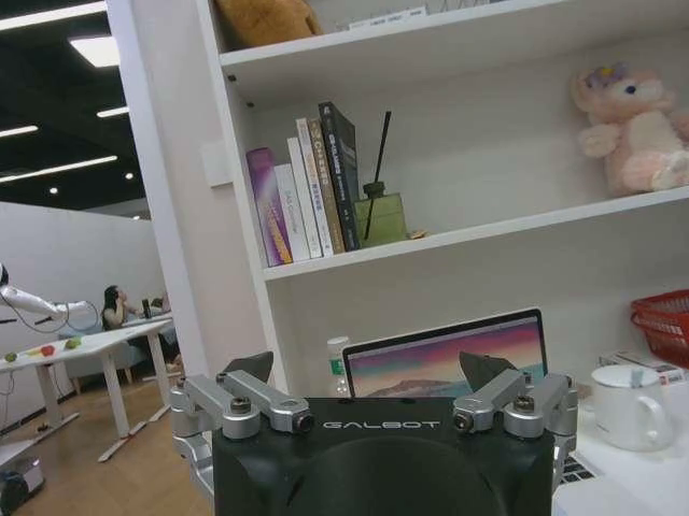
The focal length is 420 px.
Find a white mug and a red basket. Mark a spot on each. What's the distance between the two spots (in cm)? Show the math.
White mug: at (632, 419), depth ≈ 57.6 cm
Red basket: at (661, 316), depth ≈ 81.2 cm
Offset across the image ≈ 24.4 cm
Depth offset = 81.2 - 57.6 = 23.6 cm
Distance = √(offset across the image² + depth offset²) = √(24.4² + 23.6²) = 33.9 cm
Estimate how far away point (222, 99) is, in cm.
66.5
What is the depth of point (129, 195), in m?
5.833
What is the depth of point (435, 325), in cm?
92.9
